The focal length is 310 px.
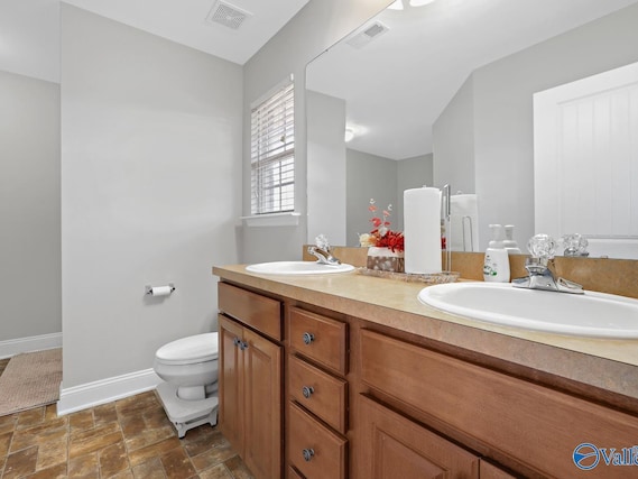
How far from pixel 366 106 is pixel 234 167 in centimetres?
142

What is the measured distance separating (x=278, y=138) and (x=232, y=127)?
64 cm

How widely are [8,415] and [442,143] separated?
111 inches

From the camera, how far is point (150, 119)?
7.29 ft

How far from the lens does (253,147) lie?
8.22ft

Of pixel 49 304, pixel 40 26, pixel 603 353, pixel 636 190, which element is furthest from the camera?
pixel 49 304

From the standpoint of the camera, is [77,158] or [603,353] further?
[77,158]

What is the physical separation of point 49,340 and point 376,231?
3.30m

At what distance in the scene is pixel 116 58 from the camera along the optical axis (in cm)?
209

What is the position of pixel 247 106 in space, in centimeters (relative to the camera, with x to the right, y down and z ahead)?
(-61, -112, 260)

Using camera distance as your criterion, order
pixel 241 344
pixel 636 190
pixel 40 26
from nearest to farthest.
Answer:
1. pixel 636 190
2. pixel 241 344
3. pixel 40 26

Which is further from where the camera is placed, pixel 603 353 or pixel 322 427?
pixel 322 427

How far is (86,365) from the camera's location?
6.49 feet

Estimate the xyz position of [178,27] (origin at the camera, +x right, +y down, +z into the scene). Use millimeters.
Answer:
(-980, -1477, 2148)

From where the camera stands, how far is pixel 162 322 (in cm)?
228

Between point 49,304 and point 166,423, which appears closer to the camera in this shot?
point 166,423

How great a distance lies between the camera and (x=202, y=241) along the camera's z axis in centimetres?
247

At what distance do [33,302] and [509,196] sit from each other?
12.3 ft

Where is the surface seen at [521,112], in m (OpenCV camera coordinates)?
(0.66, -0.41, 1.03)

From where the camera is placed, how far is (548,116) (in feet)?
3.18

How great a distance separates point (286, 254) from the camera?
84.1 inches

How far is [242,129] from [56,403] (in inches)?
92.7

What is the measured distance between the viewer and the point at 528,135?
1.01 metres
